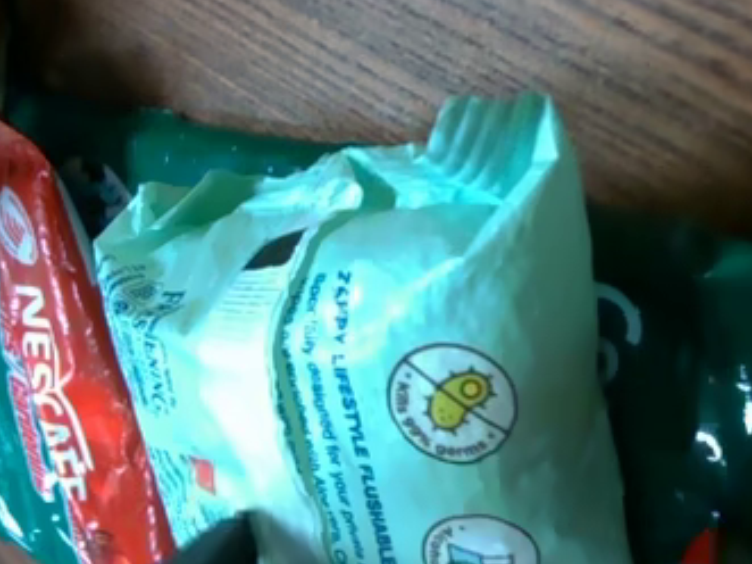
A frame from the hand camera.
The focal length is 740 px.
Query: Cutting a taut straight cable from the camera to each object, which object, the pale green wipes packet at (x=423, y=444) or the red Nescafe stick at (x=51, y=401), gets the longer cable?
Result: The red Nescafe stick.
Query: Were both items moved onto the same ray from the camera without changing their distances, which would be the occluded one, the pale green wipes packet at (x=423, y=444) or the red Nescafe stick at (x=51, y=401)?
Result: The red Nescafe stick.
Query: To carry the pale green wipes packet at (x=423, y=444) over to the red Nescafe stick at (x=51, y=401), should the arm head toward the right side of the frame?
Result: No.
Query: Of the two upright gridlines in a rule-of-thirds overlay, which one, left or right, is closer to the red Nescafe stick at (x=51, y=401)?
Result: Left.
